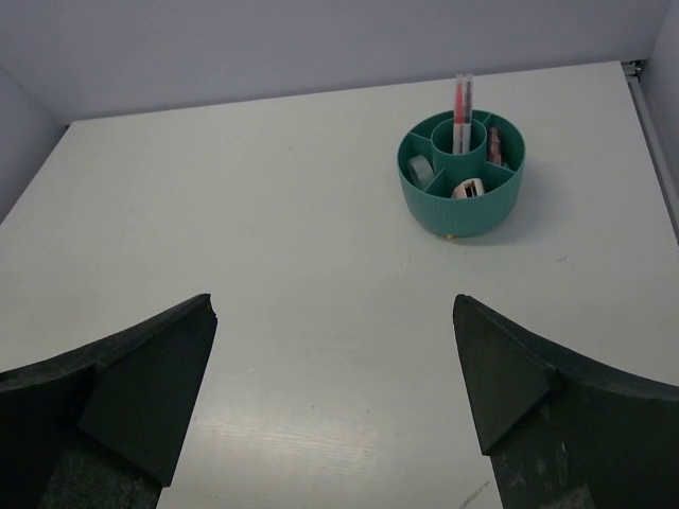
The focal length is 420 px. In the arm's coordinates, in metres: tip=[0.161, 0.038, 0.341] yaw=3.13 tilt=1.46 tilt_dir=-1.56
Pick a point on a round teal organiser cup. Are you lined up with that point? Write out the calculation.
Round teal organiser cup: pixel (447, 216)
Where the gripper would land, going straight down: (427, 446)
Error right in the picture ≈ 0.052 m
Error up in the picture ≈ 0.235 m
Picture right, in the arm's axes = (cos(yaw), sin(yaw)) = (cos(3.13), sin(3.13)) = (-1.000, 0.012)
Picture up, in the arm's axes = (-sin(yaw), cos(yaw)) = (-0.012, -1.000)
Move = error right × picture right + error up × picture up = 0.052 × (-1.000, 0.012) + 0.235 × (-0.012, -1.000) = (-0.055, -0.234) m
Target = tip + move = (0.161, 0.038) + (-0.055, -0.234) = (0.106, -0.196) m
Length of the move = √((-0.055)² + (-0.234)²) = 0.240 m
Lined up (within 0.02 m)? 0.240 ≥ 0.02, so no
